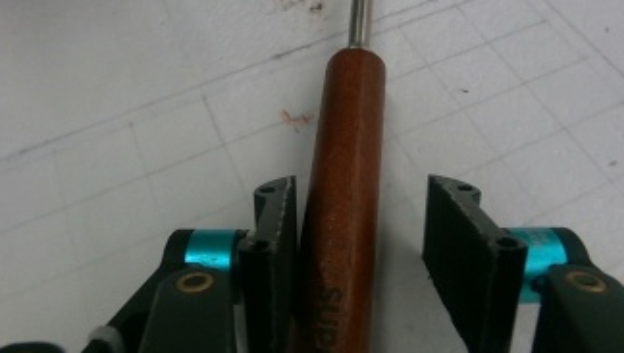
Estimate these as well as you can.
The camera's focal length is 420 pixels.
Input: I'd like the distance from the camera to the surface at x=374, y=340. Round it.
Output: Approx. 4 inches.
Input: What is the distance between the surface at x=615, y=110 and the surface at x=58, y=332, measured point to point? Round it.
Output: Approx. 7 inches.
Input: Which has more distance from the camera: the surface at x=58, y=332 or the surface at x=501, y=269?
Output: The surface at x=58, y=332.
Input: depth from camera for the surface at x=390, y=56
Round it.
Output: Approx. 6 inches.
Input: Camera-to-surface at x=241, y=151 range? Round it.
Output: Approx. 5 inches.
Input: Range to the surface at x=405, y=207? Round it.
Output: Approx. 4 inches.
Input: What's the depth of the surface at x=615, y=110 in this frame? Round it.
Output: Approx. 5 inches.
